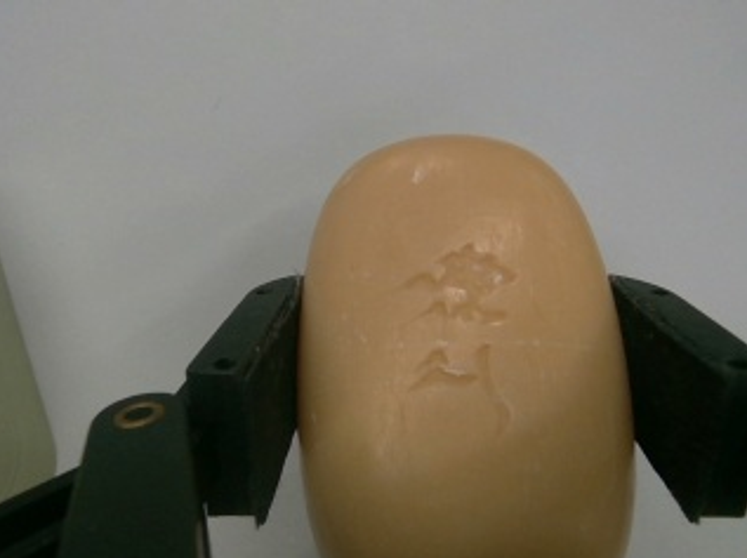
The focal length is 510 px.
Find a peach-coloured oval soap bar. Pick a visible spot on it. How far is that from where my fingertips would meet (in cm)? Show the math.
Where the fingertips would meet: pixel (444, 316), depth ≈ 11.4 cm
Peach-coloured oval soap bar: pixel (467, 429), depth ≈ 7.1 cm
Forward = object depth - fingertip depth = 7.1 - 11.4 = -4.3 cm
Right of the fingertips ≈ 0.0 cm
Down from the fingertips ≈ 1.3 cm
Total distance = sqrt(forward^2 + right^2 + down^2) = sqrt((-4.3)^2 + 0.0^2 + 1.3^2) = 4.5 cm
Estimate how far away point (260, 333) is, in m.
0.08
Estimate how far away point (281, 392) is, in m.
0.08
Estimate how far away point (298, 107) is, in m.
0.19
